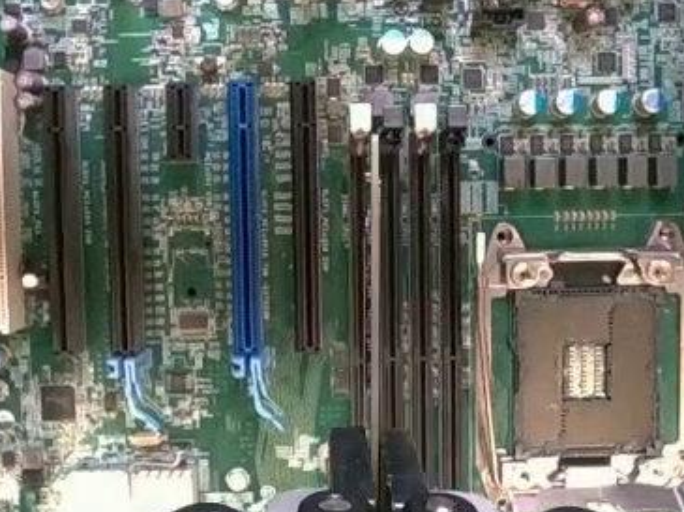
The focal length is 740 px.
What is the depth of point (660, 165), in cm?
24.4
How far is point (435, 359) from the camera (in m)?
0.251
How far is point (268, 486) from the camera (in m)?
0.254
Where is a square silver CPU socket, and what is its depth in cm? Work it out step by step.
Position in the image: (587, 346)
Endpoints: (585, 251), (588, 485)
Span in the image = √((588 - 585)² + (485 - 251)²) = 234 px
True span ≈ 8.1 cm
Depth = focal length · true span / span in the image = 740 · 8.1 / 234 = 25.6 cm
